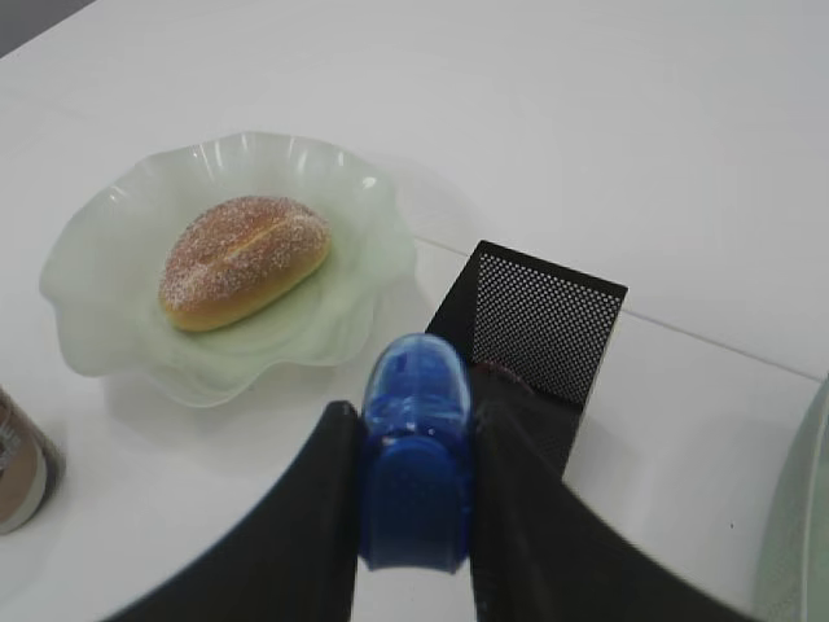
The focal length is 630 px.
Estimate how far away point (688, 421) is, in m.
0.359
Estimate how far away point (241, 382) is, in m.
0.379
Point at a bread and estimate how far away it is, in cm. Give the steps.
Position in the image: (242, 259)
Edge pixels: (163, 307), (309, 210)
Span in pixels = √((309 - 163)² + (307 - 210)²) = 175 px
Physical span ≈ 10.8 cm
Distance = focal length × physical span / span in pixels = 630 × 10.8 / 175 = 38.9 cm
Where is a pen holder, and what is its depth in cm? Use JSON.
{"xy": [534, 351], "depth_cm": 34.0}
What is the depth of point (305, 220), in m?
0.409
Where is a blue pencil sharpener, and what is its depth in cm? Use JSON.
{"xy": [415, 439], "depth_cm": 9.7}
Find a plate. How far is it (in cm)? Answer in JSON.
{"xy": [92, 279], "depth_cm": 39.5}
